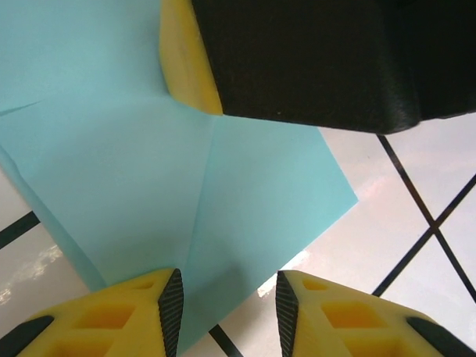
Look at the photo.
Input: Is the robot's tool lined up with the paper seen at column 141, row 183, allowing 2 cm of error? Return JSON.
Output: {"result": false}
